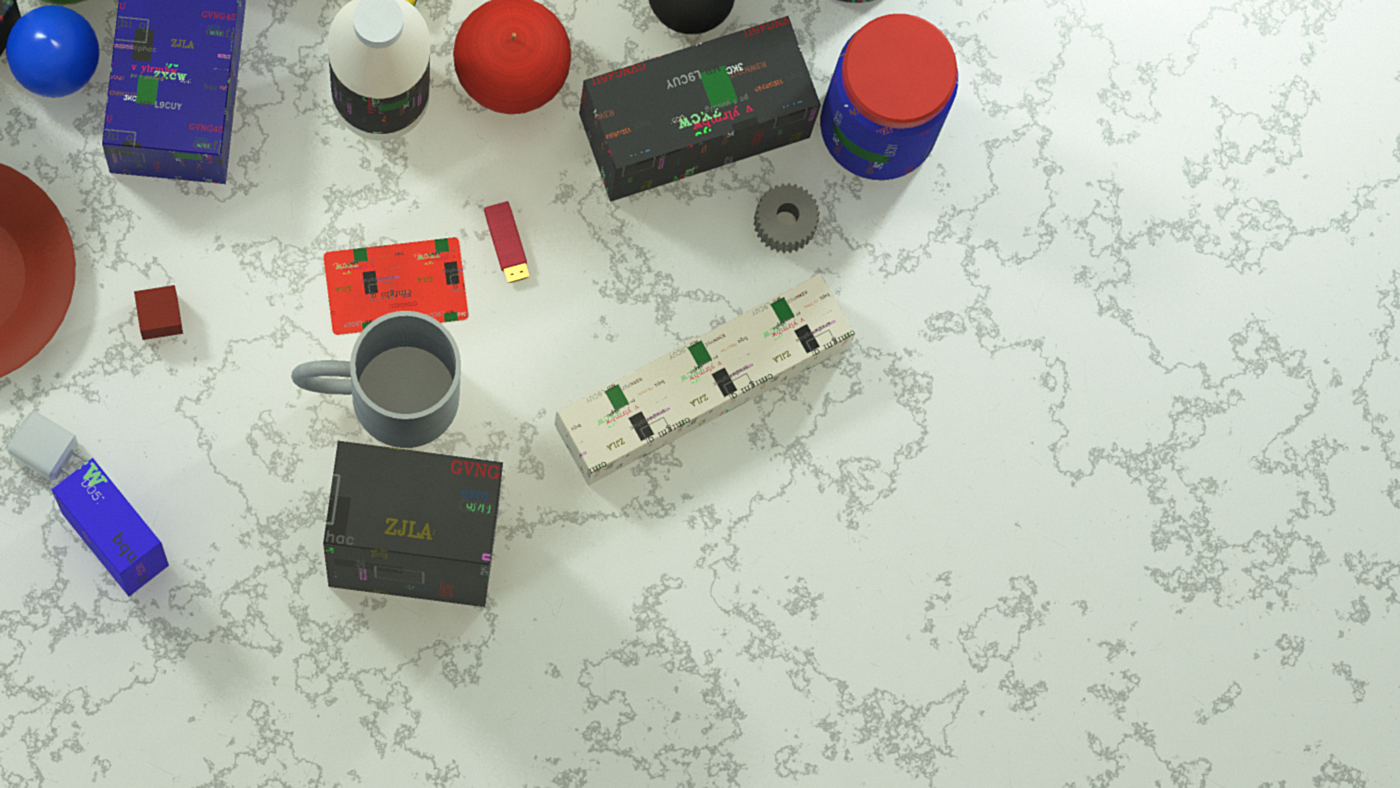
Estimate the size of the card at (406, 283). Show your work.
Actual size ≈ 8.5 cm
Edge pixels: (328, 293), (463, 277)
Apparent size = sqrt((463 - 328)^2 + (293 - 277)^2) = 136 px
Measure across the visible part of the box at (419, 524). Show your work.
Actual size ≈ 9.9 cm
Edge pixels: (327, 512), (494, 534)
Apparent size = sqrt((494 - 327)^2 + (534 - 512)^2) = 168 px
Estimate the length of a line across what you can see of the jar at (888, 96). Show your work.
Actual size ≈ 7.3 cm
Edge pixels: (833, 74), (945, 119)
Apparent size = sqrt((945 - 833)^2 + (119 - 74)^2) = 121 px
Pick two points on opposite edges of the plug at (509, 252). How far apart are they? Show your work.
Actual size ≈ 5.0 cm
Edge pixels: (495, 204), (518, 280)
Apparent size = sqrt((518 - 495)^2 + (280 - 204)^2) = 79 px
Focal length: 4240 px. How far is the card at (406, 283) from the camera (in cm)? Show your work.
Distance from the camera = focal length * actual size / apparent size = 4240 * 8.5 / 136 = 265.0 cm
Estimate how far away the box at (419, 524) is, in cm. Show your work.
Distance from the camera = focal length * actual size / apparent size = 4240 * 9.9 / 168 = 249.9 cm
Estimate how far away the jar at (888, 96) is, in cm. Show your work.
Distance from the camera = focal length * actual size / apparent size = 4240 * 7.3 / 121 = 255.8 cm
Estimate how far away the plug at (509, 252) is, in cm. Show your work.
Distance from the camera = focal length * actual size / apparent size = 4240 * 5.0 / 79 = 268.4 cm
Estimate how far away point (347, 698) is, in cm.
260.8
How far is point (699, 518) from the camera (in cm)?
264.6
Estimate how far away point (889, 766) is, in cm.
262.1
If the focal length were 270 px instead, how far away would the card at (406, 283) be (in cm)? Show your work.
Distance from the camera = focal length * actual size / apparent size = 270 * 8.5 / 136 = 16.9 cm
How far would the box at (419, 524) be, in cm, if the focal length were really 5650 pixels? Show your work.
Distance from the camera = focal length * actual size / apparent size = 5650 * 9.9 / 168 = 332.9 cm
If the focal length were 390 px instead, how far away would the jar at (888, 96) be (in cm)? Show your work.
Distance from the camera = focal length * actual size / apparent size = 390 * 7.3 / 121 = 23.5 cm
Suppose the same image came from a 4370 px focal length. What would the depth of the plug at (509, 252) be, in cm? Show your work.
Distance from the camera = focal length * actual size / apparent size = 4370 * 5.0 / 79 = 276.6 cm
